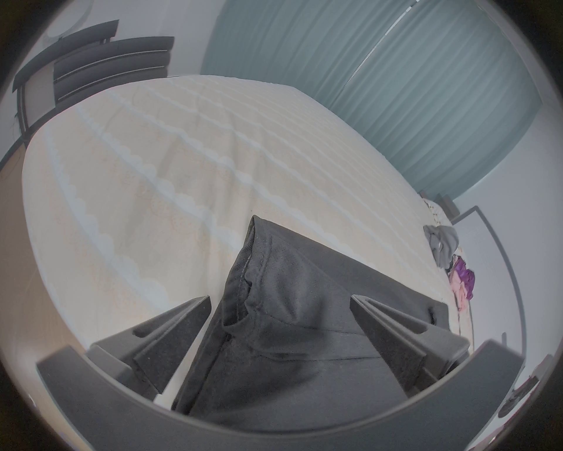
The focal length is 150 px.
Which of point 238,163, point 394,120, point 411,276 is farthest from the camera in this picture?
point 394,120

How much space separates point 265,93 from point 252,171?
0.50 meters

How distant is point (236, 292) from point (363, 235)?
0.740 ft

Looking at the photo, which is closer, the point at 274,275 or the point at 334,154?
the point at 274,275

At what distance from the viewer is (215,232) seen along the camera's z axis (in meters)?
0.14

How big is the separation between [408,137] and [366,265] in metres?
1.61

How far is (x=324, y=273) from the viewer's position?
14.6 centimetres

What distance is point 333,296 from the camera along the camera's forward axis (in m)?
0.13

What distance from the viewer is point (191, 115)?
206 millimetres

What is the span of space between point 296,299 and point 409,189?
47.07 inches

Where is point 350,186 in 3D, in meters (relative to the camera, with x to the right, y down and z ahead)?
(0.154, -0.087, 0.316)

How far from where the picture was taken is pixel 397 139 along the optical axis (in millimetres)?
1093

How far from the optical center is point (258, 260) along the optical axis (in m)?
0.12

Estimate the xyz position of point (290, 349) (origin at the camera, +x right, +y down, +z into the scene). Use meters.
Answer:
(0.007, 0.097, 0.099)

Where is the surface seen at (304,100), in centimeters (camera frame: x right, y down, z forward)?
(13.9, -73.2, 72.9)

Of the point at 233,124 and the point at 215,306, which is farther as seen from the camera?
the point at 233,124

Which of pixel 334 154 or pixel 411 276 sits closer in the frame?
pixel 411 276

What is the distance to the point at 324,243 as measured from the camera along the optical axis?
0.19m

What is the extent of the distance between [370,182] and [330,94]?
1.25 m

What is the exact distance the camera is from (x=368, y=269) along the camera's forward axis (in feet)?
0.61

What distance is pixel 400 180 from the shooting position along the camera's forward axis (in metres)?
0.84

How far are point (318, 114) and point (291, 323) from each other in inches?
33.19

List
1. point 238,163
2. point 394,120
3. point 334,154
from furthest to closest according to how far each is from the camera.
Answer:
point 394,120
point 334,154
point 238,163
